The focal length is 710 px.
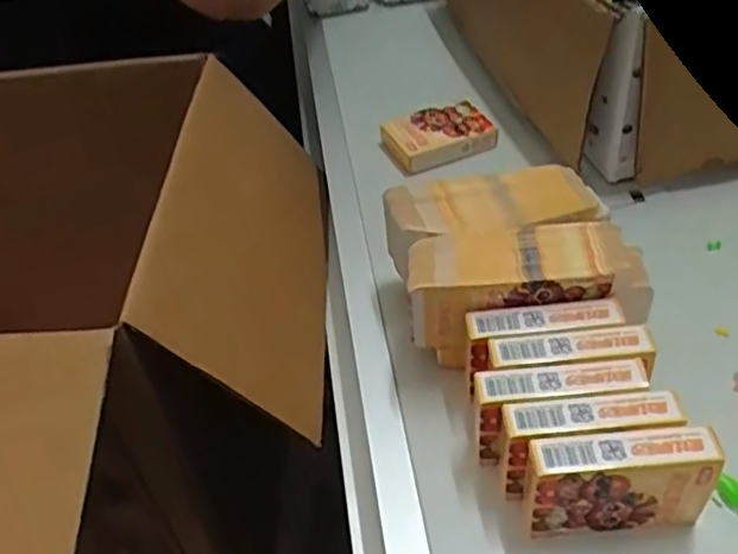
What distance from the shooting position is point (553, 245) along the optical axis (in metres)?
0.438

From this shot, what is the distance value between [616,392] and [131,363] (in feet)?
0.939

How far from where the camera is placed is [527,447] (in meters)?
0.363

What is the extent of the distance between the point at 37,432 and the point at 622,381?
12.07 inches

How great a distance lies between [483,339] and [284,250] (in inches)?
8.89

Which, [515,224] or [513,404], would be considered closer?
[513,404]

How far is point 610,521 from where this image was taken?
38.0 cm

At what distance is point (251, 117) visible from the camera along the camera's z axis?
27.10 inches

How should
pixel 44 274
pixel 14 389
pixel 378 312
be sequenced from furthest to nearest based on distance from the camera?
pixel 44 274 → pixel 378 312 → pixel 14 389

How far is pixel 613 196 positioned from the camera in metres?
0.601

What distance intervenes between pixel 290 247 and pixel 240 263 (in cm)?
7.5

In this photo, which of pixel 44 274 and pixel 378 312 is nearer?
pixel 378 312

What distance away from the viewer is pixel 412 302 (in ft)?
1.422

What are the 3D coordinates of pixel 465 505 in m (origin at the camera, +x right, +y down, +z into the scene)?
(0.055, 0.132, 0.409)

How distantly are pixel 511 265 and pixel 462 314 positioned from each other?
4.2 centimetres

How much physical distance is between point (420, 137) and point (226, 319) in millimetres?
260

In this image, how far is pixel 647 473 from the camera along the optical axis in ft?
1.148

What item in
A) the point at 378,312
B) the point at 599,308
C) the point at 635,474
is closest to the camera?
the point at 635,474

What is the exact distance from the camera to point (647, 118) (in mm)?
555

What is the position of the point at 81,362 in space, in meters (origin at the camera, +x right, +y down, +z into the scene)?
(-0.156, 0.046, 0.385)

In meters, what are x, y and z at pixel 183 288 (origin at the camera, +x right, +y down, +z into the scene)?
(-0.130, 0.008, 0.500)

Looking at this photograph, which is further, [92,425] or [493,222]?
[493,222]

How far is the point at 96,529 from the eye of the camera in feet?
1.866
